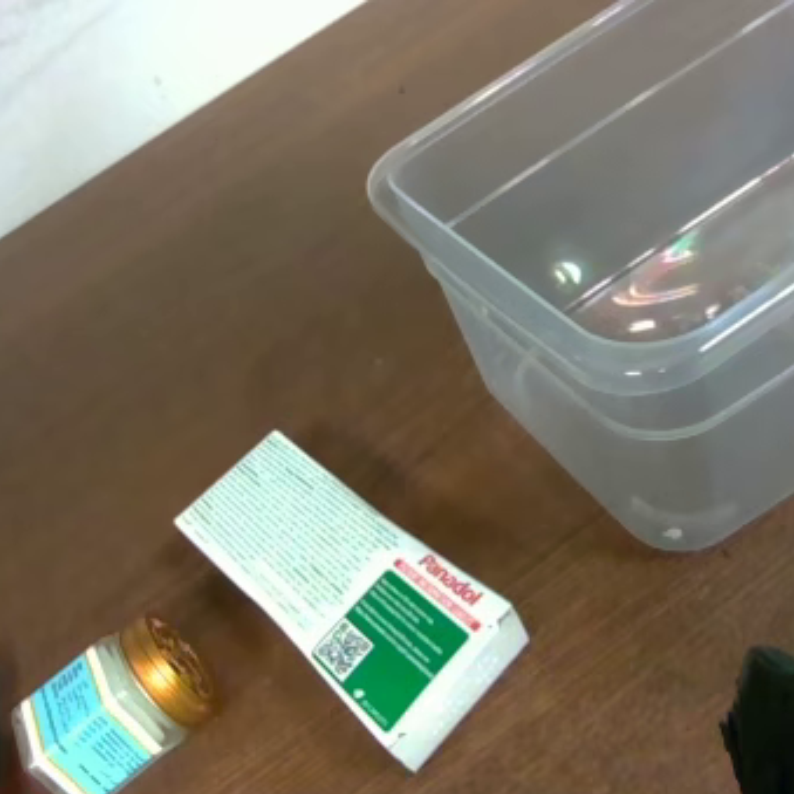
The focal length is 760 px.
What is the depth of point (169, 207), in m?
0.500
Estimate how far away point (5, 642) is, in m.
0.306
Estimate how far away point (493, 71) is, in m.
0.460
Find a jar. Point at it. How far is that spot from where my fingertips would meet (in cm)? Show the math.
Where the fingertips would meet: pixel (363, 692), depth ≈ 9.5 cm
Jar: pixel (120, 706), depth ≈ 22.2 cm
Forward = object depth − fingertip depth = 22.2 − 9.5 = 12.7 cm
Right of the fingertips ≈ -7.3 cm
Down from the fingertips ≈ 4.9 cm
Total distance = √(forward² + right² + down²) = √(12.7² + (-7.3)² + 4.9²) = 15.4 cm
